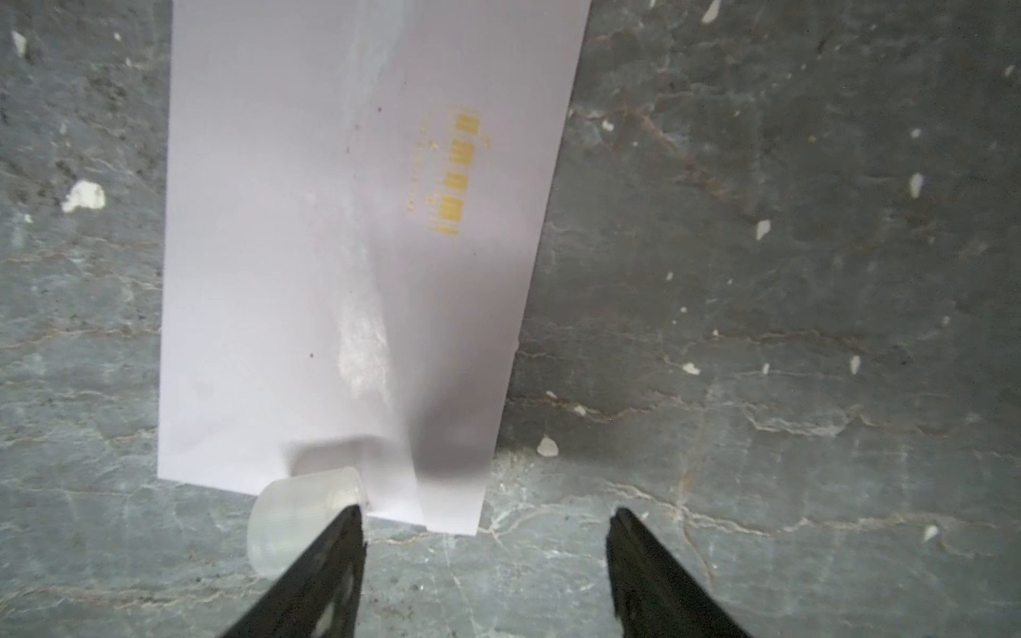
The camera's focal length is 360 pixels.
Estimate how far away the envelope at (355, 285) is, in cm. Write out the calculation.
True size ~ 11.1 cm
Opposite edges: (163, 279), (527, 292)
Size in pixels = sqrt((527 - 163)**2 + (292 - 279)**2) = 364 px
Distance from the camera = focal length * true size / size in pixels = 360 * 11.1 / 364 = 11.0 cm
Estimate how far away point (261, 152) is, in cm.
10.3
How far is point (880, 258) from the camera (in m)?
0.118
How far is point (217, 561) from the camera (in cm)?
12.9
